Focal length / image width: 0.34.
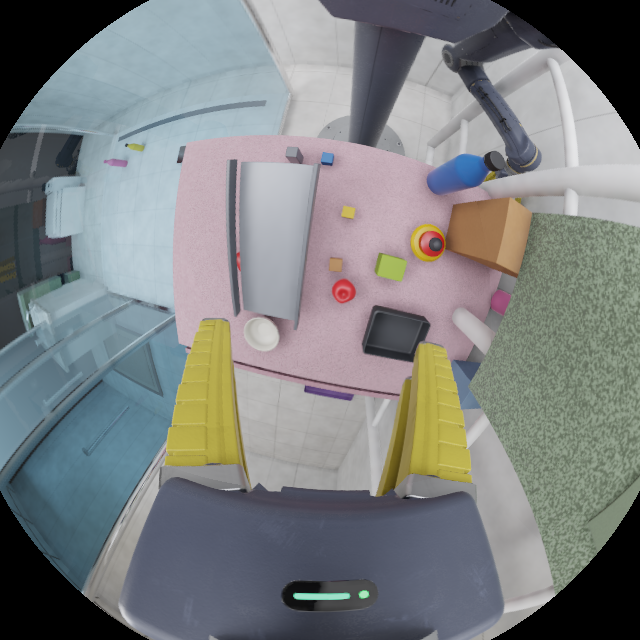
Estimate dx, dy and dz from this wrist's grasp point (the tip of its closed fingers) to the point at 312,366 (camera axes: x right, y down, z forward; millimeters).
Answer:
(-24, 112, 492)

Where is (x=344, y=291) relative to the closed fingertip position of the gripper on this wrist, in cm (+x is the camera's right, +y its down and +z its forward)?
(5.3, -8.9, 34.0)

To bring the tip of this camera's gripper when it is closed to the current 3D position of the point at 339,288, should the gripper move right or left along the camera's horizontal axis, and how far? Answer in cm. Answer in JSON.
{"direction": "right", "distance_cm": 4.1}

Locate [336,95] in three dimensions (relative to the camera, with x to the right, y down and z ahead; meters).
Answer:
(0.105, -1.423, 0.858)

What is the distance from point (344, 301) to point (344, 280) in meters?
0.05

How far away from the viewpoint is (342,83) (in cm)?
80.8

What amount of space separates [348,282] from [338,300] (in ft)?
0.15

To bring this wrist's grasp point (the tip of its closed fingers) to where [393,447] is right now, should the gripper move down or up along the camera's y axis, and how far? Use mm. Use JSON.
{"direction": "down", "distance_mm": 38}

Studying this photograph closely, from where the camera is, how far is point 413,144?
0.96 m

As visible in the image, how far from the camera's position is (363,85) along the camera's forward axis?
334 millimetres

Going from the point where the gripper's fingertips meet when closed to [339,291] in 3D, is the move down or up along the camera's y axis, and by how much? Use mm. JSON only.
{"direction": "up", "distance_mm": 89}

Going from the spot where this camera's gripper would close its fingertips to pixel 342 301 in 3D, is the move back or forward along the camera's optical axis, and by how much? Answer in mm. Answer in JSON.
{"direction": "forward", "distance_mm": 345}

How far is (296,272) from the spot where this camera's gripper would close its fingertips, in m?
0.33

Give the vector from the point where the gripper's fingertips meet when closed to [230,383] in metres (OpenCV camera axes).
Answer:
(-0.038, 0.000, -0.063)

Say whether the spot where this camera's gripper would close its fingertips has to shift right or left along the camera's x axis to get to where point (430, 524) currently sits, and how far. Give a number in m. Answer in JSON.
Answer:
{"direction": "right", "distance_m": 0.025}

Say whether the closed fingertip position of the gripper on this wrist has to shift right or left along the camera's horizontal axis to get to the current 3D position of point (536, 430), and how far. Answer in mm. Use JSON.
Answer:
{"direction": "right", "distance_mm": 294}

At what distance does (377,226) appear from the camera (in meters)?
0.47

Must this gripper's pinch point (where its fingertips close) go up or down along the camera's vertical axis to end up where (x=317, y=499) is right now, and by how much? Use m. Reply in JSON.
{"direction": "down", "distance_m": 0.021}

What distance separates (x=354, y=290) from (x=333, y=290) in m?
0.05

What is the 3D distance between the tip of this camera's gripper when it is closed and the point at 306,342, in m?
0.46
